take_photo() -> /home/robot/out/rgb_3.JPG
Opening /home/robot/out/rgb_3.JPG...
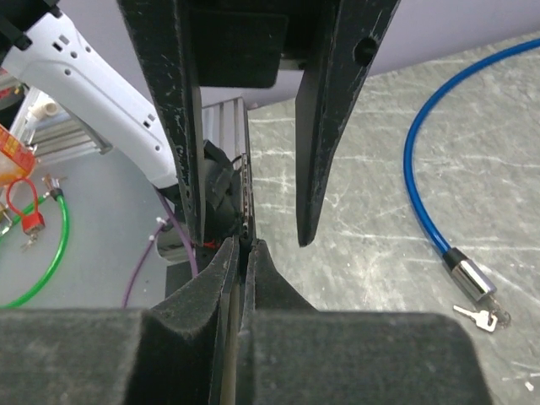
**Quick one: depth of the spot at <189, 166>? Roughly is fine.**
Its depth is about 5 in.

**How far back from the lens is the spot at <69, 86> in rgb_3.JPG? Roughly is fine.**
Estimated at 13 in.

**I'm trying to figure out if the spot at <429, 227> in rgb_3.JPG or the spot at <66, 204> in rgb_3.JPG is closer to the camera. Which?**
The spot at <429, 227> in rgb_3.JPG is closer to the camera.

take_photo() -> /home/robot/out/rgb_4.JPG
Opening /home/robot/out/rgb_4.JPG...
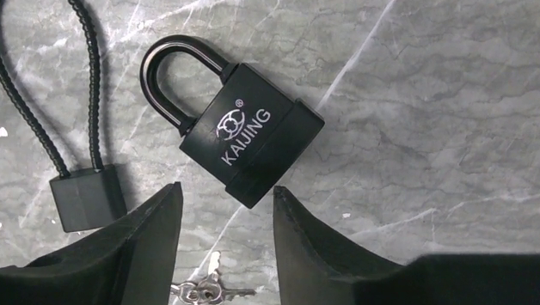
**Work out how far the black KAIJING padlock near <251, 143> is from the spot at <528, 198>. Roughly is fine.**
That's roughly 6 in.

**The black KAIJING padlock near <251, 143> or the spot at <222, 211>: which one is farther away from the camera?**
The spot at <222, 211> lies farther out.

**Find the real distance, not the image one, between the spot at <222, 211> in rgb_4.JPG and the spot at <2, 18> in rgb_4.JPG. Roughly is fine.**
6 in

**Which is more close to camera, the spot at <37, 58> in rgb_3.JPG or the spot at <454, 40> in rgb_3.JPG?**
The spot at <37, 58> in rgb_3.JPG is closer to the camera.

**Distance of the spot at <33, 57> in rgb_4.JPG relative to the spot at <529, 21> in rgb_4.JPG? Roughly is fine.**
They're about 10 in apart.

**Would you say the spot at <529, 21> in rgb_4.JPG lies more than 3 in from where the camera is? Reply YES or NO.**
YES

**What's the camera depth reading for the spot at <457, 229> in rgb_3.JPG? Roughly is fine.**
Approximately 18 in.

